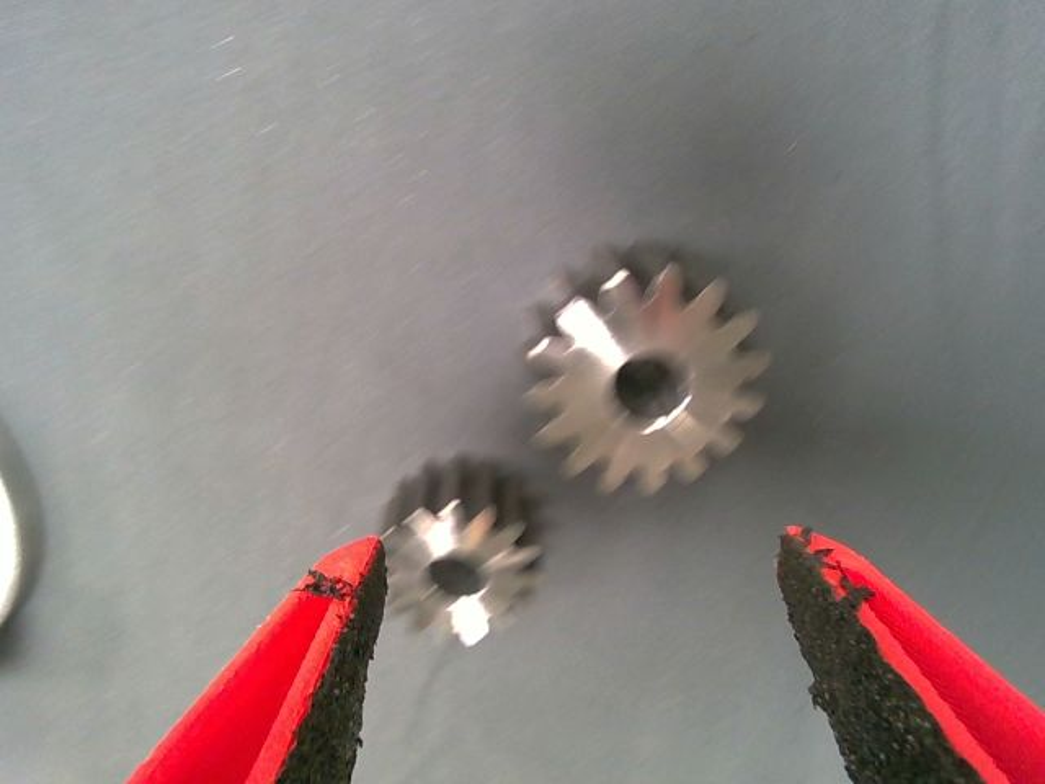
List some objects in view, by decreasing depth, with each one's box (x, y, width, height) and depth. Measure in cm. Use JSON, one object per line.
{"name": "silver metal gear", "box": [382, 459, 160, 188], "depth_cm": 16.2}
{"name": "silver metal gear", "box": [527, 252, 242, 241], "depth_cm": 14.2}

